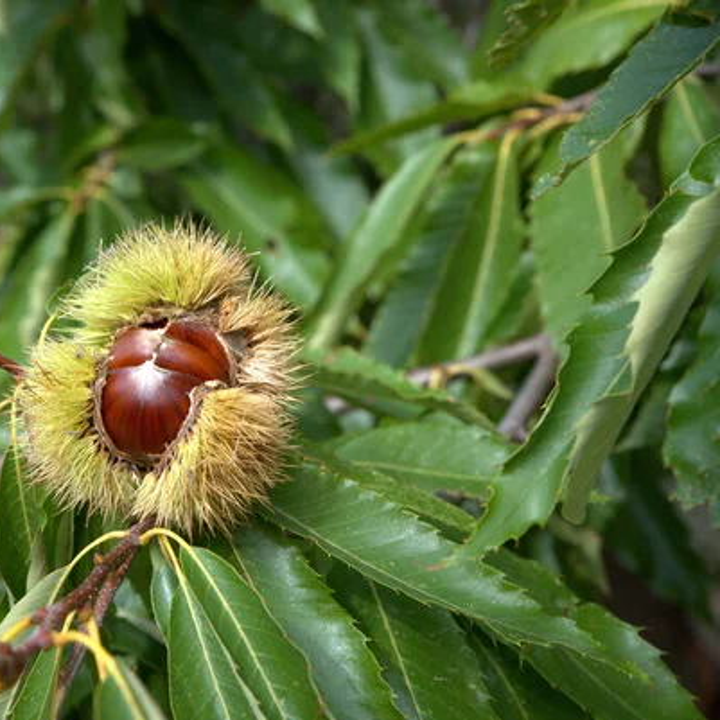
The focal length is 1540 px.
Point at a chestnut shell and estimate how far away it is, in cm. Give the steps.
Location: (157, 383)
Edge pixels: (112, 447), (203, 324)
Size in pixels = √((203 - 112)² + (447 - 324)²) = 153 px
Real size ≈ 4.1 cm
Distance from the camera = focal length · real size / size in pixels = 1540 · 4.1 / 153 = 41.3 cm
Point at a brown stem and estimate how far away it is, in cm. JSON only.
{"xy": [56, 614], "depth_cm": 37.4}
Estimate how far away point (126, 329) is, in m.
0.42
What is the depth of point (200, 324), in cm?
42.2
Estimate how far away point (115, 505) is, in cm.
41.6
